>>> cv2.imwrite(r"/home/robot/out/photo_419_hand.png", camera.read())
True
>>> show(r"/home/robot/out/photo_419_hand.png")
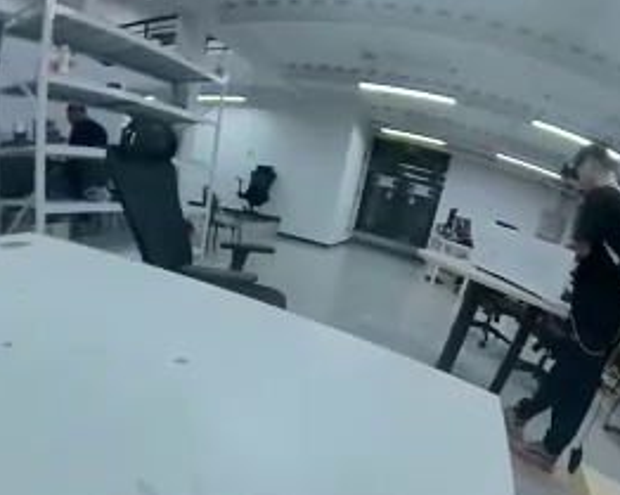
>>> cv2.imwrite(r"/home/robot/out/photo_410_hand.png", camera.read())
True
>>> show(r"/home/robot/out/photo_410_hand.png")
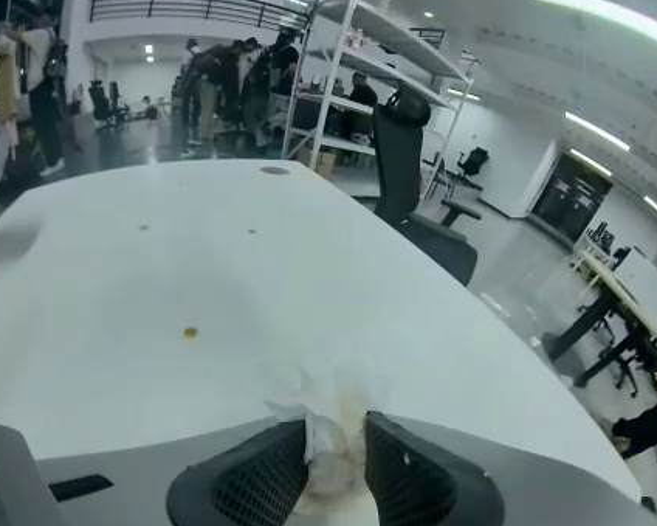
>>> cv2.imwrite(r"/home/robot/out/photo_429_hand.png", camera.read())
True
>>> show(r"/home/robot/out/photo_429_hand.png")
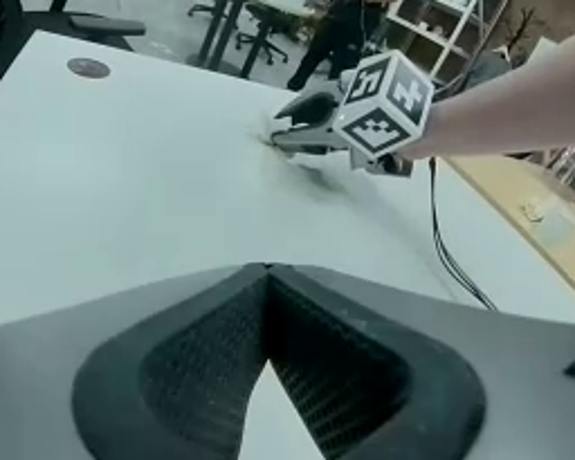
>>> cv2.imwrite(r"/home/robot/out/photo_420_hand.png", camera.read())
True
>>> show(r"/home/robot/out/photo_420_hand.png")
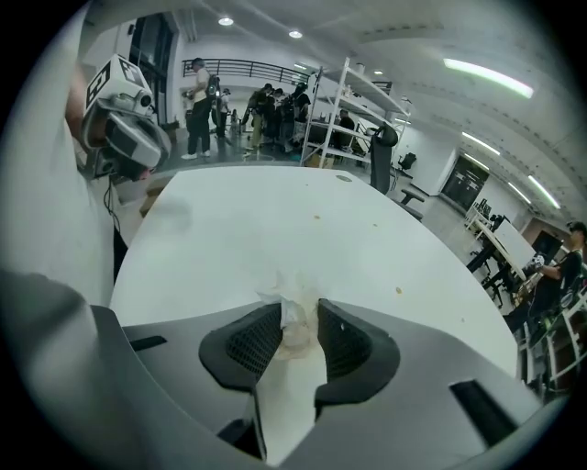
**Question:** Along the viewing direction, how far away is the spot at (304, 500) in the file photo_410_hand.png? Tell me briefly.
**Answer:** Depth: 0.08 meters.

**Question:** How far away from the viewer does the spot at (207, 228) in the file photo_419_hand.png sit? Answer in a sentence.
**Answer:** The depth is 3.95 meters.

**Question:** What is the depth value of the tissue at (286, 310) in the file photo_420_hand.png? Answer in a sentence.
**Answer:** It's roughly 0.10 meters from the lens.

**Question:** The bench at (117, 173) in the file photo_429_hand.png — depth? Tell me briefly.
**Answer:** Looks like 0.28 meters.

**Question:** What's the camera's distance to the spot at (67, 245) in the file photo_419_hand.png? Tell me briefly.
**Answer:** 0.52 meters.

